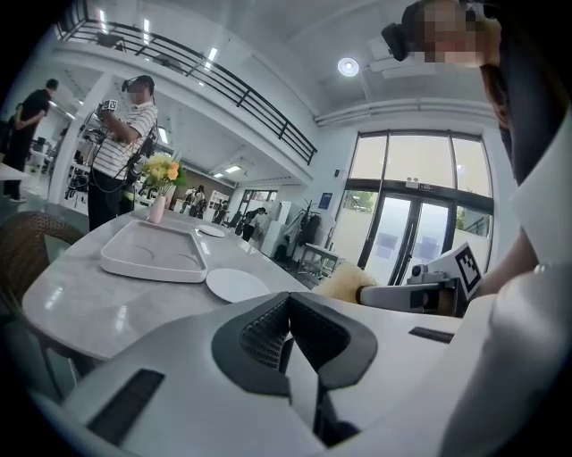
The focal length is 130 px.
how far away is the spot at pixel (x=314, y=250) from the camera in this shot 228.0 cm.
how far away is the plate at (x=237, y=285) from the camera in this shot 29.9 cm.
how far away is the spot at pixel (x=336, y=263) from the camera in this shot 198.3 cm.
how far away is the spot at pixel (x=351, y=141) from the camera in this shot 316.8 cm.
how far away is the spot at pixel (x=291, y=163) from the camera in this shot 327.4 cm.
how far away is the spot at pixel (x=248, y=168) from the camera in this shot 427.9 cm.
